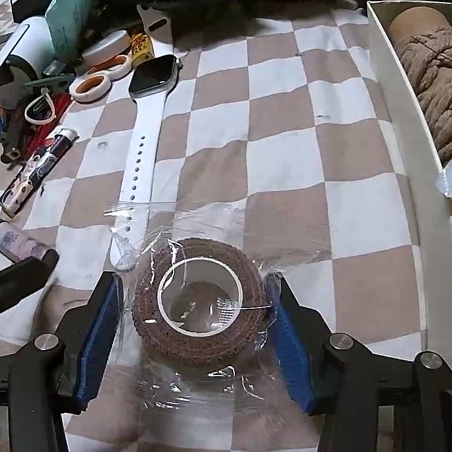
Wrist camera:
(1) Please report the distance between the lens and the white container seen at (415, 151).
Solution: 11.4 centimeters.
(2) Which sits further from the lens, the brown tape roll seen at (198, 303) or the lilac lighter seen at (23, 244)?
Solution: The lilac lighter.
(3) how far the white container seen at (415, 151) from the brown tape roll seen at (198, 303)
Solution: 11.0 centimeters.
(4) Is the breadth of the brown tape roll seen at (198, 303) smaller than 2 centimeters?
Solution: Nope.
